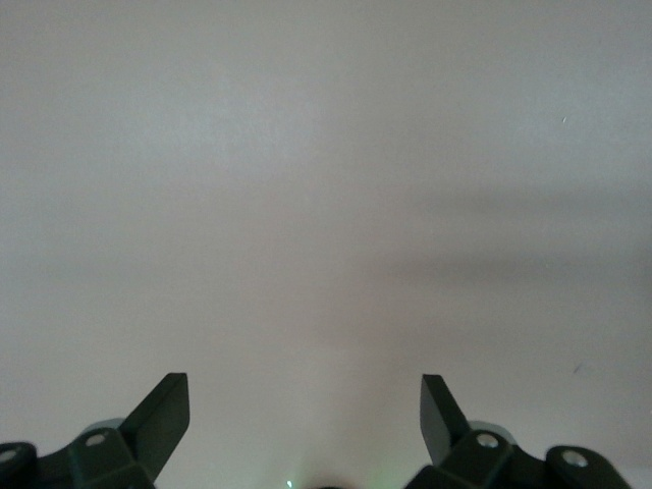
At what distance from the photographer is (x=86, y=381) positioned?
26.92 inches

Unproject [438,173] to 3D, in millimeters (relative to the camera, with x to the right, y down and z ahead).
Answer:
(155, -107, 560)

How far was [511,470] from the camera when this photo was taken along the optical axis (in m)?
0.098

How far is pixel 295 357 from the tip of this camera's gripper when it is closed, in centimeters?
49.3

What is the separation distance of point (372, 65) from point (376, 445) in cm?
60.1

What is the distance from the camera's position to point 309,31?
20.96 inches

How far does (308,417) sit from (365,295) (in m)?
0.238

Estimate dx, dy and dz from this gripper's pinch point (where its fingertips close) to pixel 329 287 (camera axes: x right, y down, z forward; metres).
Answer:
(0.011, -0.002, 0.445)

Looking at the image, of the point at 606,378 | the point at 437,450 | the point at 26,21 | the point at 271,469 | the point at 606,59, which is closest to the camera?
the point at 437,450

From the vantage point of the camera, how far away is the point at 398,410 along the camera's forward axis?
65.1 centimetres

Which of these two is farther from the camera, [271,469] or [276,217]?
[271,469]

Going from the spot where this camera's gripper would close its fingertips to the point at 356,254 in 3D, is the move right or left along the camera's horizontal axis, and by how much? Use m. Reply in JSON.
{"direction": "right", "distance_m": 0.050}

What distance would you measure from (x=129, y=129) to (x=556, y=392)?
77.3cm

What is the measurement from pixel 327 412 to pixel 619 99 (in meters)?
0.630

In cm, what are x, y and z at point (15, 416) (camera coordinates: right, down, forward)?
(-56.8, 30.3, 71.0)

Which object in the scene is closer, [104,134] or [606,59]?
[606,59]

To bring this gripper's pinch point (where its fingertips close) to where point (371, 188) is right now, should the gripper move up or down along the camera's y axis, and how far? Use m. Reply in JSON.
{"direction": "up", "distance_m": 0.149}

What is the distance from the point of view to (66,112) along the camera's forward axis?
581mm

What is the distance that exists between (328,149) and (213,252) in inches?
9.31

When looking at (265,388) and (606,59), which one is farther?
(265,388)

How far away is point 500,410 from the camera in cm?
63.8

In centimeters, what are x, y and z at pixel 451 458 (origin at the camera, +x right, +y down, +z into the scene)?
(3.1, 5.4, 10.0)

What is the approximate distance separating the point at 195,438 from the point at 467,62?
741 mm

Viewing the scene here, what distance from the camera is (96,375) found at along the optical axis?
2.228 ft

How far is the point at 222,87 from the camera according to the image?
55.7cm

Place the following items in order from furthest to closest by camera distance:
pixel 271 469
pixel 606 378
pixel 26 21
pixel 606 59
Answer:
pixel 271 469
pixel 606 378
pixel 26 21
pixel 606 59

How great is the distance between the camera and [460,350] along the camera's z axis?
619 mm
